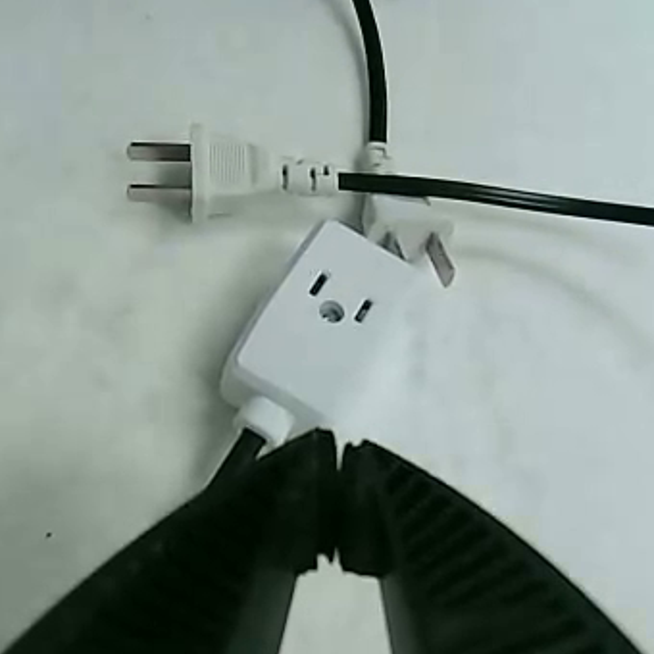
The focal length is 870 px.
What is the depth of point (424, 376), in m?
0.23
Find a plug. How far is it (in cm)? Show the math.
Location: (299, 368)
Opposite edges: (262, 306), (372, 374)
Span in the image = sqrt((372 - 262)^2 + (374 - 306)^2) = 129 px
True span: about 3.2 cm
Depth = focal length * true span / span in the image = 870 * 3.2 / 129 = 21.6 cm
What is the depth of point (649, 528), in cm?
23.2
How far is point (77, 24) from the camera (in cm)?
26.4
